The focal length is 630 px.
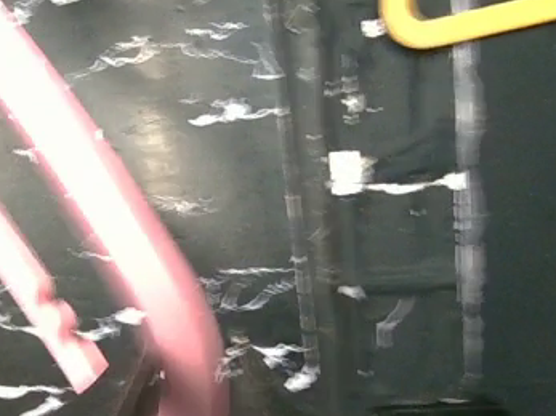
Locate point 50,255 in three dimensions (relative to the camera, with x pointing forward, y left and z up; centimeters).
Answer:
(32.2, 12.1, -2.5)

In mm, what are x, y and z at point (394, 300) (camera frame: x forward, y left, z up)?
(326, -59, -47)

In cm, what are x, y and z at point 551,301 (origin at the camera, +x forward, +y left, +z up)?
(32.3, -13.4, -4.7)

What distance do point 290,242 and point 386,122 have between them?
75 mm

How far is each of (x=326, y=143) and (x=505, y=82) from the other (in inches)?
3.45

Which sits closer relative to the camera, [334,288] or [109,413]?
[109,413]

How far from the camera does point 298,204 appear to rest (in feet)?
1.070

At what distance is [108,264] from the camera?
1.057ft

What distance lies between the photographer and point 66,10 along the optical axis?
0.319 meters

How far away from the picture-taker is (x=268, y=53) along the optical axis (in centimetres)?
32.0

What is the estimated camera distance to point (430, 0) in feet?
1.040

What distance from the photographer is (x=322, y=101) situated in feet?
1.065

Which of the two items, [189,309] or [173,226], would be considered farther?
[173,226]

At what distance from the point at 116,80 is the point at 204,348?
214mm

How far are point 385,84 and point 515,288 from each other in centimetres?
11.9

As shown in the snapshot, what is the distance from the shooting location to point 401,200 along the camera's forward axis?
324 mm

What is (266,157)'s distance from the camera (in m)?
0.321

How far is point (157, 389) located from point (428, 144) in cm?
24.5

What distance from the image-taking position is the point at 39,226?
32.2 cm

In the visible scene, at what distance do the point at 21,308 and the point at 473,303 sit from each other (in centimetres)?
23.5

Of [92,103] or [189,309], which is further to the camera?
[92,103]

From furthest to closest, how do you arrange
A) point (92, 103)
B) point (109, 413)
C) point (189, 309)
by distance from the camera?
1. point (92, 103)
2. point (189, 309)
3. point (109, 413)

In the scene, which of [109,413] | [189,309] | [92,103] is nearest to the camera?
[109,413]
